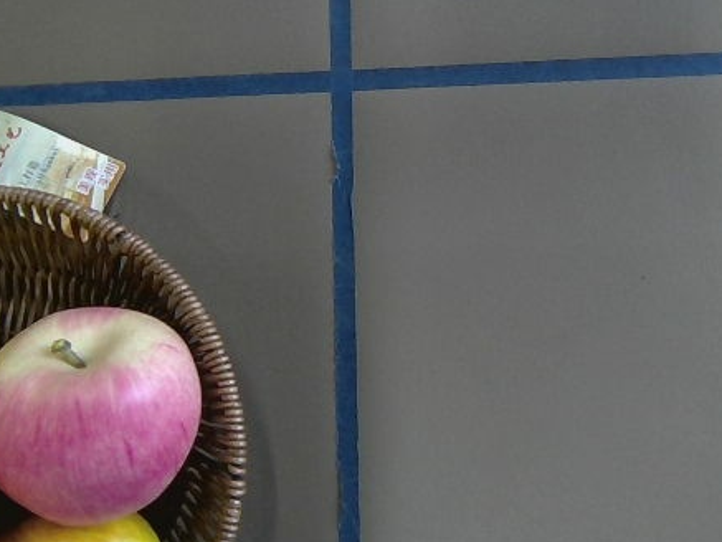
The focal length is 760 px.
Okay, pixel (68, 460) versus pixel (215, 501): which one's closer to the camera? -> pixel (68, 460)
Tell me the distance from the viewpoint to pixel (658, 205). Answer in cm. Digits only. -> 33.5
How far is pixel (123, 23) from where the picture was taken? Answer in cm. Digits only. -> 37.5
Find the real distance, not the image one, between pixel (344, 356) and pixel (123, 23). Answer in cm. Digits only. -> 19.2
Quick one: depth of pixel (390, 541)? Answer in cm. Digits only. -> 35.5
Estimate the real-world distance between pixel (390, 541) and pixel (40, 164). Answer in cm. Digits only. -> 24.0
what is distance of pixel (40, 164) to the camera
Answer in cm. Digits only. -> 37.3
